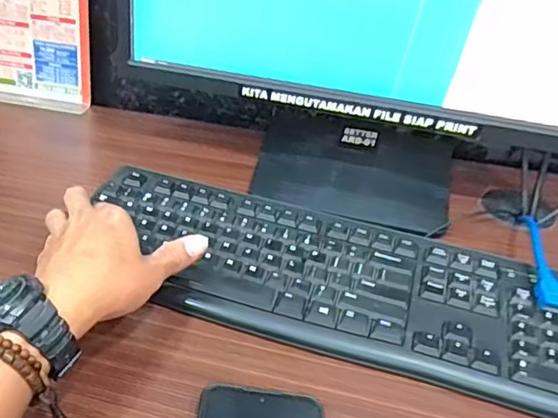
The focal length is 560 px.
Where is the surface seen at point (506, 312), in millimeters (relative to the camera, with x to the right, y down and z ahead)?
(164, 82, 452)

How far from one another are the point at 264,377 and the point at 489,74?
1.080ft

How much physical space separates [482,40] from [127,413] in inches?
16.33

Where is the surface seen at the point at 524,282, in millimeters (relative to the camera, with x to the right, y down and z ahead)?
(188, 63, 485)

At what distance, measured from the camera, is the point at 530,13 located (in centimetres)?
50.8

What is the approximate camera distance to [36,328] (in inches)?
11.03

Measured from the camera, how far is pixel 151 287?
373mm

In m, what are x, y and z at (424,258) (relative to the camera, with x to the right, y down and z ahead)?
(0.114, 0.045, 0.490)

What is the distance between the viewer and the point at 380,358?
0.406 meters

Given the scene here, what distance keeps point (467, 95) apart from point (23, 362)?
17.33 inches

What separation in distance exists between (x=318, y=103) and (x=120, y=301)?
11.99 inches

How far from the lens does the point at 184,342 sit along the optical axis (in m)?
0.402

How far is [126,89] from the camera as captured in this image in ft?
2.325

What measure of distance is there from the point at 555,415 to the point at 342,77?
328mm

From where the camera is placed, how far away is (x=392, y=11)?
520 mm

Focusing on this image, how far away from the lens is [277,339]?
0.417m

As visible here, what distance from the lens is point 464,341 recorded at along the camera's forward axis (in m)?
0.422
